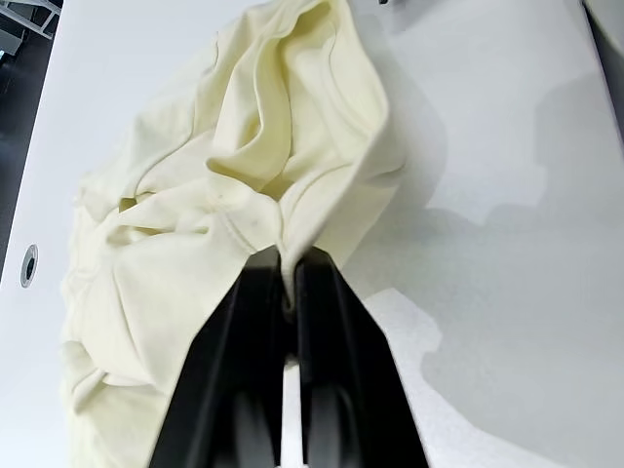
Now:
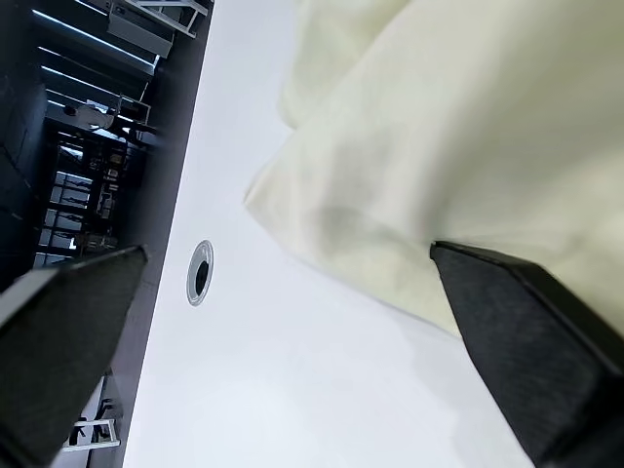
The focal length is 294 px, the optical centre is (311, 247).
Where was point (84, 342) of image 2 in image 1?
on the gripper
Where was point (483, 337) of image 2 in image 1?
on the gripper
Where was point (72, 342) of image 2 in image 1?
on the gripper
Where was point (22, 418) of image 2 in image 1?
on the gripper
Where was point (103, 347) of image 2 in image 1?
on the gripper
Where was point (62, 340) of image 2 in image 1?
on the gripper
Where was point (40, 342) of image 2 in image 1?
on the gripper
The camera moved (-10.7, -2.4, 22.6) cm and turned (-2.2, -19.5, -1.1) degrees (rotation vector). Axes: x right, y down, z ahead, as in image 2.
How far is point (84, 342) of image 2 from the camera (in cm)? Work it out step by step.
Same point in image 1: it moves with the camera, so can't triangulate
Depth by eye: about 6.9 cm
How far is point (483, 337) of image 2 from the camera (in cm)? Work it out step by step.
Same point in image 1: it moves with the camera, so can't triangulate
Depth by eye: about 7.1 cm
